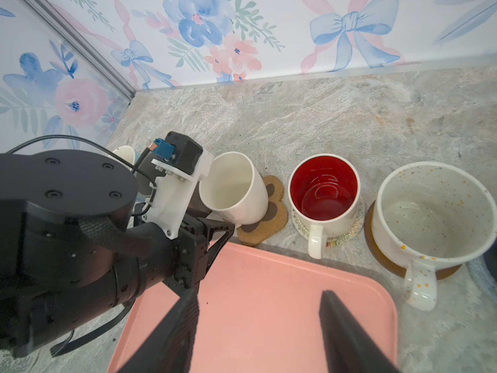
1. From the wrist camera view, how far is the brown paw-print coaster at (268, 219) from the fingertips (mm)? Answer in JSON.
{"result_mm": 266}
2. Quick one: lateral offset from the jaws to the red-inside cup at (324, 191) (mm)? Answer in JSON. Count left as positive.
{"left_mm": -103}
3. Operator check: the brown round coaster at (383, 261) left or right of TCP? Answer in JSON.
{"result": "right"}
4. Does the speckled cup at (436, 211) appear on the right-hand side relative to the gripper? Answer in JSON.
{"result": true}
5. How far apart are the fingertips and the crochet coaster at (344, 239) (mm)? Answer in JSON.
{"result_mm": 247}
